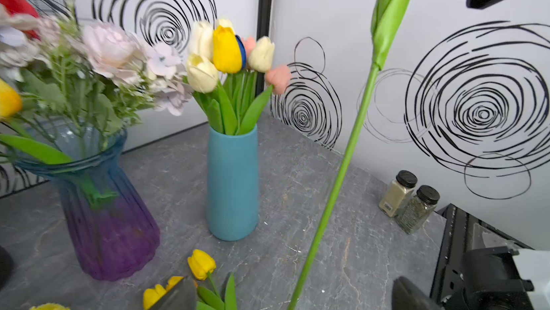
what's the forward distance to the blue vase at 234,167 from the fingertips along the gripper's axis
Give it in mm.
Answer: Looks like 231mm.
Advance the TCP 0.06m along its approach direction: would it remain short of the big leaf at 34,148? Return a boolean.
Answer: True
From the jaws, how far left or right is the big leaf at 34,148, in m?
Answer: Should be 0.247m left.
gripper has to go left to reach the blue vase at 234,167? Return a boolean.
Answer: True
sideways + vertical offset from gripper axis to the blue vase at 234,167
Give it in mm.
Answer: You'd move 92mm left and 78mm down.
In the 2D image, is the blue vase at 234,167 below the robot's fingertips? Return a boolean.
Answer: False.
